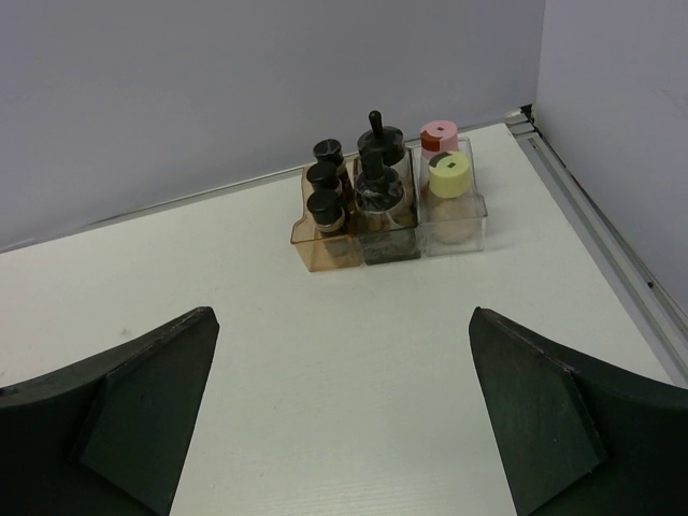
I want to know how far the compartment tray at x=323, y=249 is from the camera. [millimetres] Close to 544 millimetres.
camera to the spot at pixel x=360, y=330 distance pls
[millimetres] That's 501 millimetres.
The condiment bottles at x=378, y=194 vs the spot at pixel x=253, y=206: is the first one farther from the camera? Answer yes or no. no
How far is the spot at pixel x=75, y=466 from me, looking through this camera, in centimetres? 7 centimetres.
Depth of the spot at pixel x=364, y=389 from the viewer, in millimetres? I'd estimate 452 millimetres.
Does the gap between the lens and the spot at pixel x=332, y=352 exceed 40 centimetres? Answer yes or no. yes
